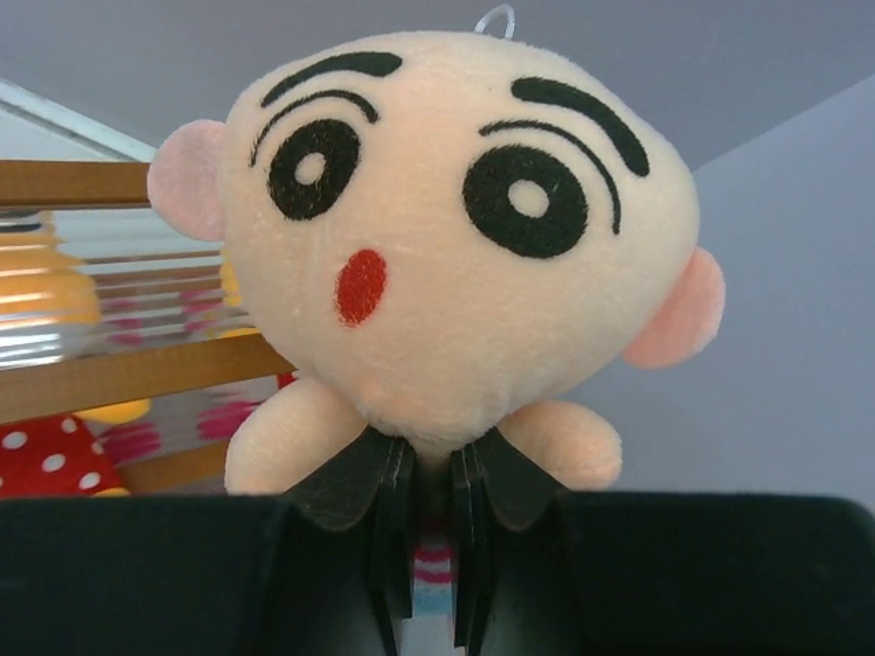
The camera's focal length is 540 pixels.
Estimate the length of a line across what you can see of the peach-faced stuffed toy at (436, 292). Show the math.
Real size ≈ 8.3 cm
Endpoints: (433, 33), (439, 464)
Apparent size = √((439 − 433)² + (464 − 33)²) = 431 px
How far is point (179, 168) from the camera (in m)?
0.114
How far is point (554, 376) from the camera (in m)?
0.097
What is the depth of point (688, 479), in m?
0.352
